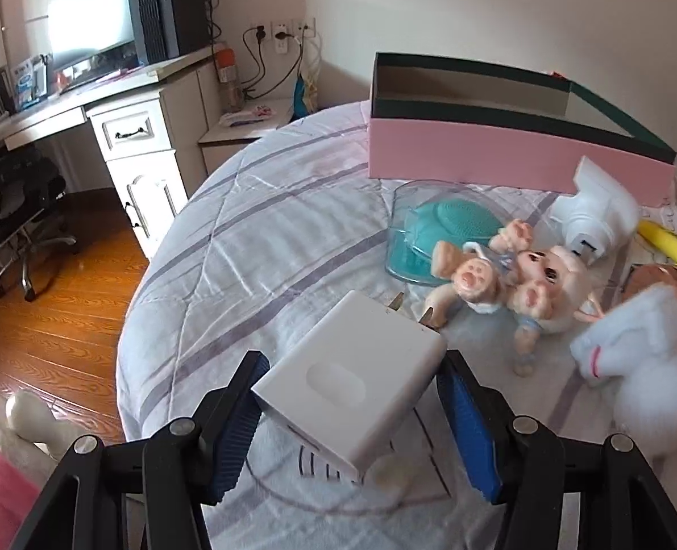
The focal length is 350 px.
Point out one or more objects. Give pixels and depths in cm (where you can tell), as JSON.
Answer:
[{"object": "white plug adapter", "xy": [350, 388], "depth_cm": 8.6}, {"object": "doll", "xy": [506, 280], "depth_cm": 12.4}, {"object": "white plush", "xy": [643, 365], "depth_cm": 9.1}, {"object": "desk", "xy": [91, 104], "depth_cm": 80.0}, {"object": "pink open box", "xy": [506, 155], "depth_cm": 21.8}, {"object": "clear dish", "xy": [438, 234]}]

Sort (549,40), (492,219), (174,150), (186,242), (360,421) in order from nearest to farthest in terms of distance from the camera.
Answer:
(360,421) < (492,219) < (186,242) < (174,150) < (549,40)

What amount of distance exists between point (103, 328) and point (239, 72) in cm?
110.8

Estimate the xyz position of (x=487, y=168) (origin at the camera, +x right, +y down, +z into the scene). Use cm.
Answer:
(10.7, -7.6, 22.7)

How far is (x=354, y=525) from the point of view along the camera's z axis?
8.9 cm

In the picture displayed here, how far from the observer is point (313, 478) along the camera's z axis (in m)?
0.101

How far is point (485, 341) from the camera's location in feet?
0.452

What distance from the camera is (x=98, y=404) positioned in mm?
837

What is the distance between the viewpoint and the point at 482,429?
71 millimetres

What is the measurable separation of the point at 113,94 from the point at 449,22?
3.929ft

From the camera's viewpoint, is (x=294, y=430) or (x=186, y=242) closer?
(x=294, y=430)

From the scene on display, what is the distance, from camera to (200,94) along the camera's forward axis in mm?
1012

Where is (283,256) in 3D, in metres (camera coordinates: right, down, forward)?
(-0.029, -0.010, 0.180)

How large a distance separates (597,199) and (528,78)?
12.16 inches

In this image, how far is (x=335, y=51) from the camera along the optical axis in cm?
114.6

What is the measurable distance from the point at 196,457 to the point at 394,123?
0.216 meters

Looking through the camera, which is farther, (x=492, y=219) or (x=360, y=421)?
(x=492, y=219)

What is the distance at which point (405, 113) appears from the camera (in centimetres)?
21.1
